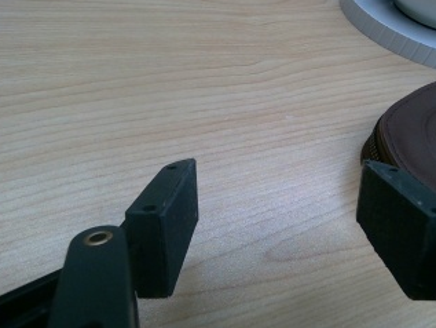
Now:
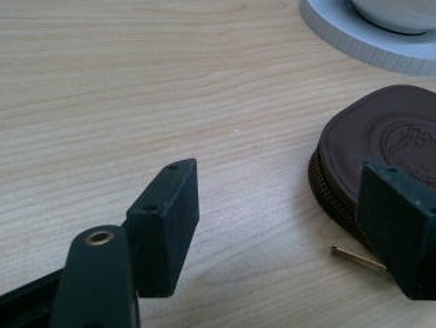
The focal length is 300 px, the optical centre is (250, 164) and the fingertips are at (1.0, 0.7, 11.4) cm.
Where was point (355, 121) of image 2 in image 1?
[412, 112]
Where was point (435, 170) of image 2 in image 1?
out of view
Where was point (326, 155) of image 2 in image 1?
[388, 141]
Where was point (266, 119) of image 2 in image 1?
[316, 107]
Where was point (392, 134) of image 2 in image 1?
out of view
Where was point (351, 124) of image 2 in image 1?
[408, 114]
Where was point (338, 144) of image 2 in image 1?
[398, 132]
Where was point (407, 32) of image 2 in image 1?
out of view
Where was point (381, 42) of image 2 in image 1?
[425, 38]
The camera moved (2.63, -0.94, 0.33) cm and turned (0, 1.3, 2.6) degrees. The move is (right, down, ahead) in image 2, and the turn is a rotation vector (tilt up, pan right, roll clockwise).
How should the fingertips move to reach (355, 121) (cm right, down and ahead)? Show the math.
Same point in image 1: (412, 112)
Lens distortion: small
Without the rotation = (412, 112) rotated by (0, -1.3, -2.6) degrees = (401, 106)
Disparity in x = 401 - 355 = 46 px
Pixels from centre = 401 - 250 = 151 px
Depth = (focal length * move right - pixels from centre * move ahead) / disparity = (300 * 2.63 - 151 * 0.33) / 46 = (789 - 49.83) / 46 = 739.17 / 46 = 16.1 cm
Right of the camera = (x - centre x) * depth / focal length = (355 - 250) * 16.1 / 300 = 5.6 cm
Down from the camera = (y - centre y) * depth / focal length = (121 - 164) * 16.1 / 300 = -2.3 cm
From the fingertips = (right, down, depth) - fingertips = (5.6, -2.3, 16.1) - (1.0, 0.7, 11.4) = (4.6, -3.0, 4.7) cm
Between the fingers? no
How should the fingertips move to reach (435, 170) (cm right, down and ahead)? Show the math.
Same point in image 1: out of view, so can't triangulate
Depth by eye ~ 14.3 cm
Right of the camera = (x - centre x) * depth / focal length = (435 - 250) * 14.3 / 300 = 8.8 cm
Down from the camera = (y - centre y) * depth / focal length = (170 - 164) * 14.3 / 300 = 0.3 cm
From the fingertips = (right, down, depth) - fingertips = (8.8, 0.3, 14.3) - (1.0, 0.7, 11.4) = (7.8, -0.4, 2.9) cm
Between the fingers? no
